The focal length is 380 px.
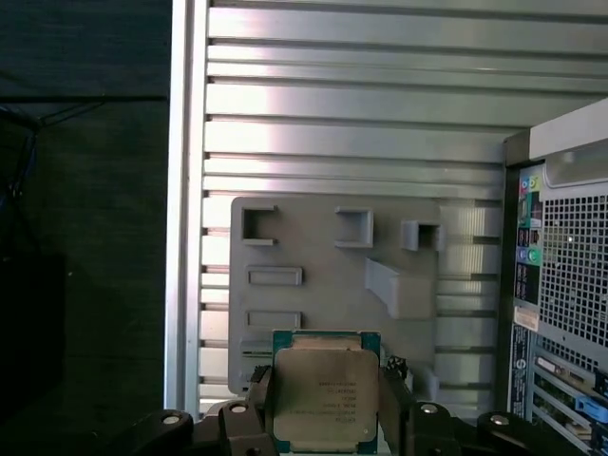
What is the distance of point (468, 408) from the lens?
16.05 inches

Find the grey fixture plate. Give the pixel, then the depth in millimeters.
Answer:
(333, 275), 394 millimeters

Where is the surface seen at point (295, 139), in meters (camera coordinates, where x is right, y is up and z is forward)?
(-0.007, 0.099, 0.396)

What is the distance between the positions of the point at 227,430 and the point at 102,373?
137.7 centimetres

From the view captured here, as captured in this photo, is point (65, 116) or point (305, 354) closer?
point (305, 354)

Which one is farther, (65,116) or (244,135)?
(65,116)

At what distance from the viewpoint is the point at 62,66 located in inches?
48.37

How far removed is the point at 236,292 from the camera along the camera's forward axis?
392mm

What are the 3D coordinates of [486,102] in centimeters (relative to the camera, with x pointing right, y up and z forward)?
(19.5, 13.9, 39.6)

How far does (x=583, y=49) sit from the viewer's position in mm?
396

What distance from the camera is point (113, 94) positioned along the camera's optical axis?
48.38 inches

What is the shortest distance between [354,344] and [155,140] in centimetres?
122.9

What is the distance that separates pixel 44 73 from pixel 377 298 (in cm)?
138.6

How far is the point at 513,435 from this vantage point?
0.337 ft

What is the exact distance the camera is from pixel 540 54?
395mm

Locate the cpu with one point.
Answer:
[323,391]

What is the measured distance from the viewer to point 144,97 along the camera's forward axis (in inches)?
47.81

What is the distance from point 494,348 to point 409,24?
358 millimetres

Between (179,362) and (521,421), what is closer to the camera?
(521,421)
